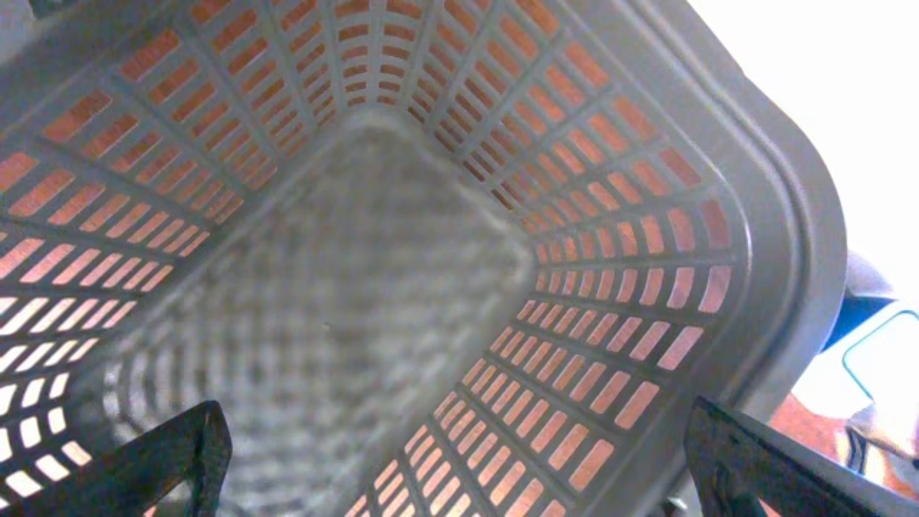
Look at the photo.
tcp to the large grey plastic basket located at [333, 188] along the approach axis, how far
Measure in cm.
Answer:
31.5
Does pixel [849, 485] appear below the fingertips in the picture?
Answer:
yes
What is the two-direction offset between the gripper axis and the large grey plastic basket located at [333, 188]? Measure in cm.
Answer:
11.0 to the left, 4.9 down
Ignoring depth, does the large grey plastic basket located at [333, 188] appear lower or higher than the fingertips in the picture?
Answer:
higher
